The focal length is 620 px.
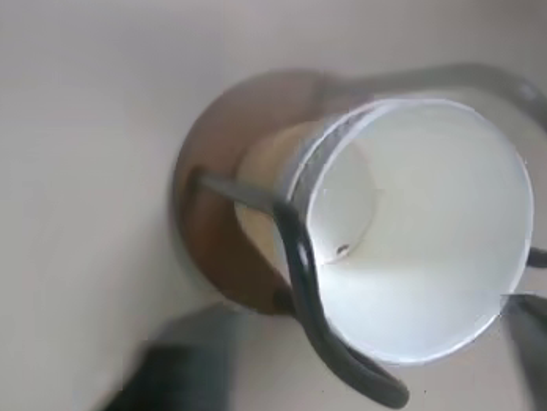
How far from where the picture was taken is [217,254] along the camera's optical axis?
26.8 cm

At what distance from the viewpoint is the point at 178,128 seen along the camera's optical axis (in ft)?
0.850

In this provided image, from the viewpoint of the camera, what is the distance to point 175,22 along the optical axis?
0.253 metres

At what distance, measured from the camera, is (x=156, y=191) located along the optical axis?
0.261m

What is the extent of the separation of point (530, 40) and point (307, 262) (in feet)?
0.711

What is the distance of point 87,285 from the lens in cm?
25.8

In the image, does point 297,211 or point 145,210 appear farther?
point 145,210

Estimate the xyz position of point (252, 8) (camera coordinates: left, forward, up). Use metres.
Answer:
(0.008, 0.260, 0.079)

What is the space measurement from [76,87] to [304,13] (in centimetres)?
9.7

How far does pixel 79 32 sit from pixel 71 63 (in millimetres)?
12

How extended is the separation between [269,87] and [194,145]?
0.040 m

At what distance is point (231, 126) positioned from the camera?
26.3 centimetres

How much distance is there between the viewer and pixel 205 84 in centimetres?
25.9

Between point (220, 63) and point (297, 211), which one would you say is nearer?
point (297, 211)

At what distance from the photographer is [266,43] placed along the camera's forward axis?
10.40 inches

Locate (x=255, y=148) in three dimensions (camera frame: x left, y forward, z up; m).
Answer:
(0.007, 0.260, 0.023)

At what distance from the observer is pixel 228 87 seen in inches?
10.33

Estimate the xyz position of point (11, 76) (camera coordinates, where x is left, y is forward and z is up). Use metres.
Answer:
(0.096, 0.240, 0.047)

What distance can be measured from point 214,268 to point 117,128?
70mm

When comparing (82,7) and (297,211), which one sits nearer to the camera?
(297,211)
